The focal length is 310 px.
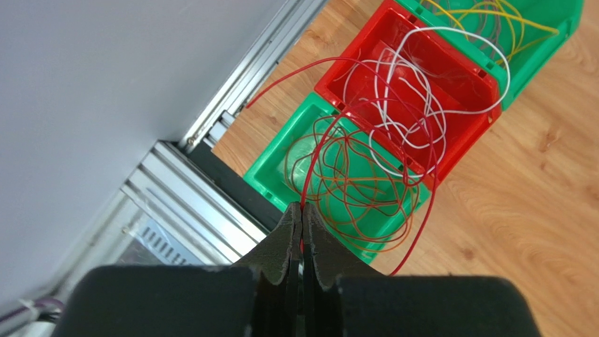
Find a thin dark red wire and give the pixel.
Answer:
(310, 168)

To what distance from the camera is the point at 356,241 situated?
37.5 cm

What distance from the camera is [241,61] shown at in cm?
44.7

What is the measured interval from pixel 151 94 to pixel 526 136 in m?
0.449

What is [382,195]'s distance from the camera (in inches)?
15.47

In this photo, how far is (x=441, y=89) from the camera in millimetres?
378

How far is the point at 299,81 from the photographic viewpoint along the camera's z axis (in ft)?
1.313

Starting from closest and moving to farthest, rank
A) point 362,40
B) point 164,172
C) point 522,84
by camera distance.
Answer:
1. point 362,40
2. point 522,84
3. point 164,172

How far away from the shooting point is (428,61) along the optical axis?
1.135 feet

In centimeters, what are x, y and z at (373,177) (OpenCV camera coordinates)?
(9.4, 1.2, 38.9)

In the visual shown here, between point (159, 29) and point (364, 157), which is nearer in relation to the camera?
point (159, 29)

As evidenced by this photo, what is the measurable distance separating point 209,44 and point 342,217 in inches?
10.59

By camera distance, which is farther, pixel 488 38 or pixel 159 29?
pixel 488 38

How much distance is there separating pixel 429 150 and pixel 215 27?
0.945 ft

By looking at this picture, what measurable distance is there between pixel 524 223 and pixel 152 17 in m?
0.471

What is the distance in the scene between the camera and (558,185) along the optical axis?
0.370m

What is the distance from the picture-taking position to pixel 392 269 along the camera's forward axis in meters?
0.398

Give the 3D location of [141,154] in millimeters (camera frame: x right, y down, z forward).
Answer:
(-214, -19, 416)
